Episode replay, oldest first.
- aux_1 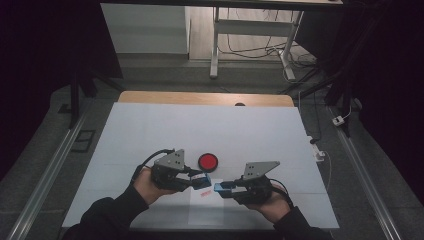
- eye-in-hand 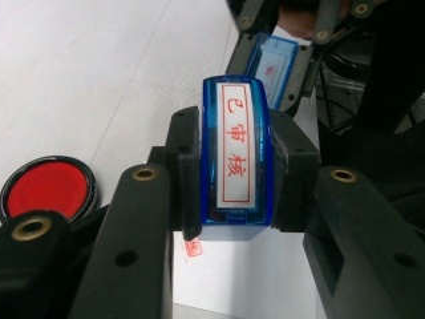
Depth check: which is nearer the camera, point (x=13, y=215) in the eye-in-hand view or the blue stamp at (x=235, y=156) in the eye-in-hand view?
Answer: blue stamp at (x=235, y=156) in the eye-in-hand view
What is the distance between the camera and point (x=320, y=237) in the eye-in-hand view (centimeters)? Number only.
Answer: 8
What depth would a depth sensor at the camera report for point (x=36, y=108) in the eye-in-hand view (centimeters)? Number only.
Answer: 27
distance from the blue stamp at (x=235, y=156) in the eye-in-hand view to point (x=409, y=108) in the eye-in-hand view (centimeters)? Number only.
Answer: 39
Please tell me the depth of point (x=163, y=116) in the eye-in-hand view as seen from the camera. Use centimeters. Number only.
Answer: 28
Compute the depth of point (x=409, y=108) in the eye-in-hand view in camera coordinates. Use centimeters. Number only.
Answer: 38
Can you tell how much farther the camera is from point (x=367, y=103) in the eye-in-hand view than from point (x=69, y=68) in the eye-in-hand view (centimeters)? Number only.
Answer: 9
